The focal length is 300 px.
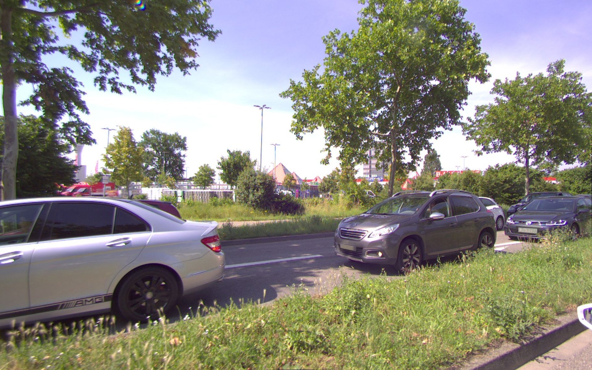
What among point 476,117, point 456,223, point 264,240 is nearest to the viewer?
point 456,223

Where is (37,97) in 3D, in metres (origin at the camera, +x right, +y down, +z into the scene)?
(-9.61, -3.18, 11.16)

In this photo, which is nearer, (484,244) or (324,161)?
(484,244)

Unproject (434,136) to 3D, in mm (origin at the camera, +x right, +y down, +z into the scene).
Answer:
(7898, -2846, 17606)

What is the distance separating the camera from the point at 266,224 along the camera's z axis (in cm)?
1196

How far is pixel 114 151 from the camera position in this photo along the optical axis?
2197 cm

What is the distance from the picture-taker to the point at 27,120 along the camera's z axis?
1365 centimetres

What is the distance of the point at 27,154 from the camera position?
14450mm

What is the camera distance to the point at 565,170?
50745 mm

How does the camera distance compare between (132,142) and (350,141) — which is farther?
(132,142)

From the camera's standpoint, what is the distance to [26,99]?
1103cm

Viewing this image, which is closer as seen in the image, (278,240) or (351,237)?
(351,237)

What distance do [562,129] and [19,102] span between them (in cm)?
3134

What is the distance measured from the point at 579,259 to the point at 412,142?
11.9 meters

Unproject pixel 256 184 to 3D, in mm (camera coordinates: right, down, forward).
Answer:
(-2824, -176, 20521)

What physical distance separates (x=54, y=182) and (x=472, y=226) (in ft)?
62.4

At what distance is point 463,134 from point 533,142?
18.0 feet

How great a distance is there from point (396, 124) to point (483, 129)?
10.7 m

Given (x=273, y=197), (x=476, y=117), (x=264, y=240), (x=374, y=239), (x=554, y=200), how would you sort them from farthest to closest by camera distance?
(x=476, y=117) > (x=273, y=197) > (x=554, y=200) > (x=264, y=240) > (x=374, y=239)

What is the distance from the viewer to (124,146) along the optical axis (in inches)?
873

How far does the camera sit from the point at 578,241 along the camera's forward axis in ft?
21.8

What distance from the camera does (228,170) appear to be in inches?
1606

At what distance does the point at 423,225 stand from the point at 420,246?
1.34 ft
